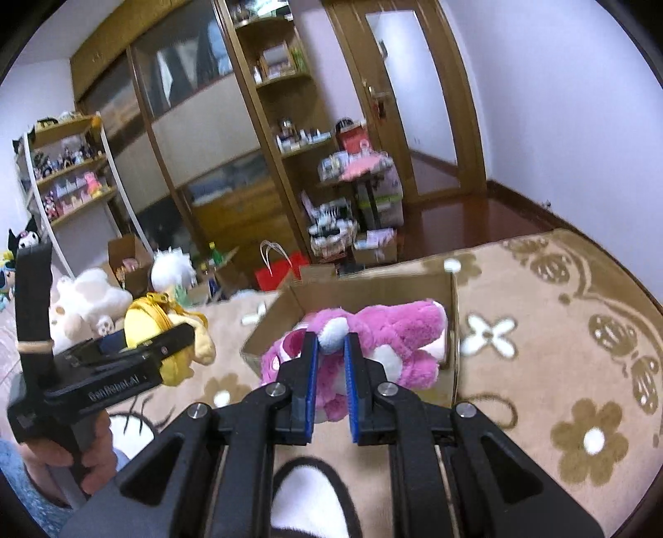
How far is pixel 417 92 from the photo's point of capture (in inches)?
59.31

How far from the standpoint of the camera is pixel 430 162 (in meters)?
1.825

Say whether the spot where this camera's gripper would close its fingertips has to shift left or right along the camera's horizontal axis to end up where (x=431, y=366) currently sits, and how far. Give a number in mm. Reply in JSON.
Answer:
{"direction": "right", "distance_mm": 61}

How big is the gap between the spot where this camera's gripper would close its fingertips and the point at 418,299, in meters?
0.224

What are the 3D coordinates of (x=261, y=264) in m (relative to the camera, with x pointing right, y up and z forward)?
(-0.465, 0.074, 1.674)

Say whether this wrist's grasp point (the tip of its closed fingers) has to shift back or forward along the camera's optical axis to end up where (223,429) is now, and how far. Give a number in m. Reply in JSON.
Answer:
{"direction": "back", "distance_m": 0.062}

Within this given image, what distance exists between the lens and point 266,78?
103.5 centimetres

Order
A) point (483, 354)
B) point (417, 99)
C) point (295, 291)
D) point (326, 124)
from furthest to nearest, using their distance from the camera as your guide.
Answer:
1. point (417, 99)
2. point (326, 124)
3. point (295, 291)
4. point (483, 354)

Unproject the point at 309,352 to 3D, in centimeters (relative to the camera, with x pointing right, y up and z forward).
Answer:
(-0.9, -3.4, 10.8)

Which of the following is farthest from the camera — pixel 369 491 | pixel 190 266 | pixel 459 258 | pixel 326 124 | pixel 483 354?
pixel 326 124

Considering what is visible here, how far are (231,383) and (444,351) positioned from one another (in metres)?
0.344

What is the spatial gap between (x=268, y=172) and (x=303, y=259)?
66.0 centimetres

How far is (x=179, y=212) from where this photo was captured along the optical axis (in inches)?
59.05

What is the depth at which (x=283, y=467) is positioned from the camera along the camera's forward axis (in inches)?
9.72

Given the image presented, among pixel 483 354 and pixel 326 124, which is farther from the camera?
pixel 326 124

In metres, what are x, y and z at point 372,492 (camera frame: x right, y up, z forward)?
(0.044, -0.231, 0.196)

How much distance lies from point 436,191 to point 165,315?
84.77 inches

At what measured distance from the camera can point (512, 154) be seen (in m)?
1.336

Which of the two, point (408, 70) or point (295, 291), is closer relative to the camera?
point (295, 291)

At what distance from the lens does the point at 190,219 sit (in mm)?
1467

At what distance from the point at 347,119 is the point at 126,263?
1.693 meters

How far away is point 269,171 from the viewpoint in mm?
1287

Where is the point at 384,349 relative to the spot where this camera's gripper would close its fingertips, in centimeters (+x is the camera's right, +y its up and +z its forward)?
(2.9, -0.5, 0.7)

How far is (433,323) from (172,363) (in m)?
0.188

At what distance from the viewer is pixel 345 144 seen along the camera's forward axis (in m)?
1.588

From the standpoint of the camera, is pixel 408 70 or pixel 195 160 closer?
pixel 195 160

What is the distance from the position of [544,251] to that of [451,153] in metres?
1.751
